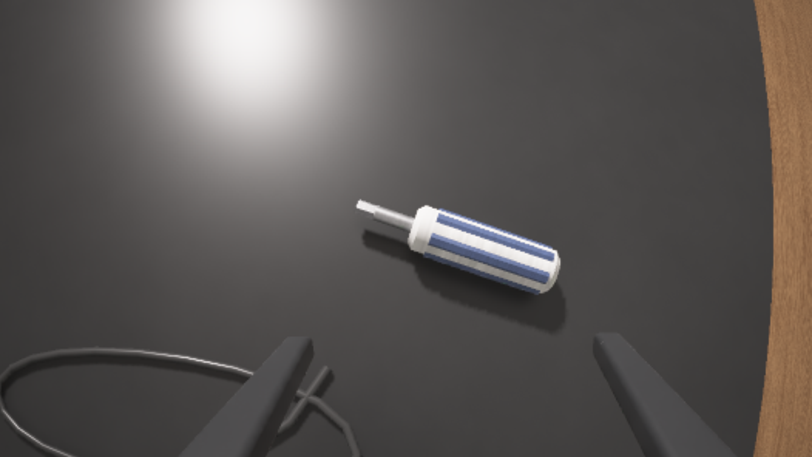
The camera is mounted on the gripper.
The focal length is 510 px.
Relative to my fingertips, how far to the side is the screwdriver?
11 millimeters right
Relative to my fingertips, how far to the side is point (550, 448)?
51 millimeters right
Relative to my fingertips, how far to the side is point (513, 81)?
40 millimeters right
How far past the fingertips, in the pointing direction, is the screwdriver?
Approx. 141 millimeters
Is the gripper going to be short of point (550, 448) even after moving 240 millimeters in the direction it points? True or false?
False
